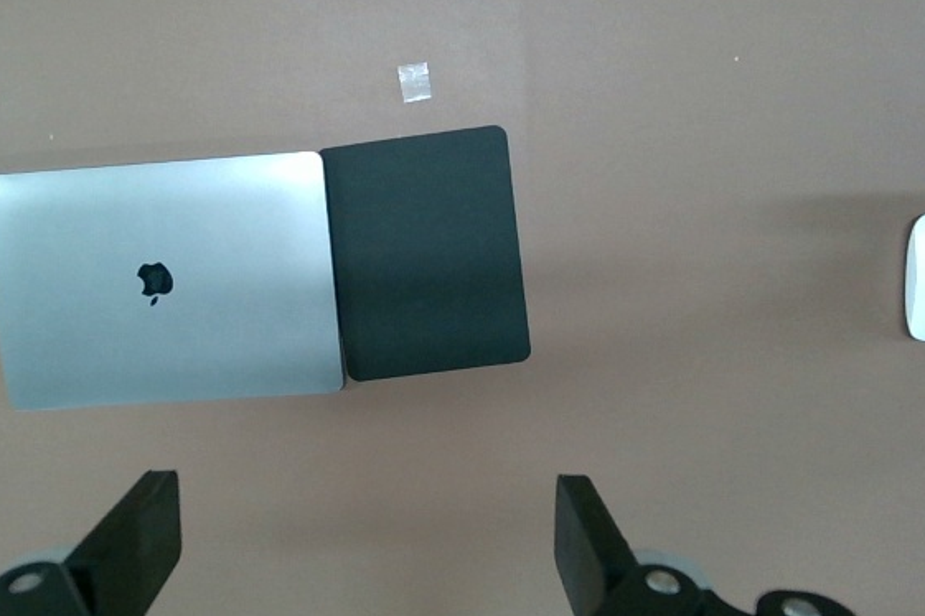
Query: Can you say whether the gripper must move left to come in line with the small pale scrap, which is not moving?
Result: No.
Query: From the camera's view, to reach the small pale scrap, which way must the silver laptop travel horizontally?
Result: Right.
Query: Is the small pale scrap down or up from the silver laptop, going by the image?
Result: Up.
